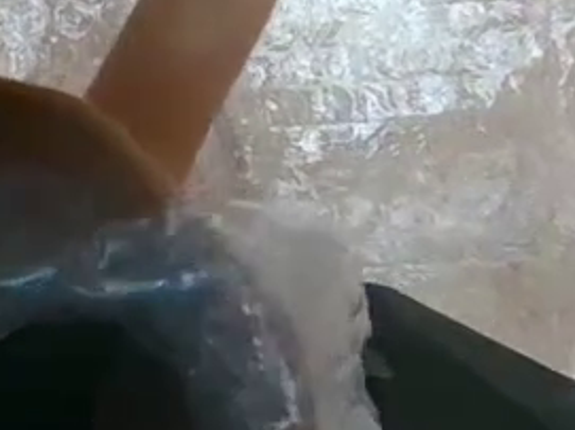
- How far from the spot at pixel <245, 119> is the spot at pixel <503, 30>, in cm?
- Estimated: 6.1 centimeters.
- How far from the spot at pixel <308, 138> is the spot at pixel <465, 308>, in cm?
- Estimated: 5.1 centimeters.
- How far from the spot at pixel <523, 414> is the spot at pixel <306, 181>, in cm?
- Estimated: 9.0 centimeters.
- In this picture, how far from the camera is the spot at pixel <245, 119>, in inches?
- Looks like 6.0 inches.
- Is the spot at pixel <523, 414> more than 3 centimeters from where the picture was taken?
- Yes.
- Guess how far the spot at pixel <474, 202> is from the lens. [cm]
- Approximately 16.1 centimeters.
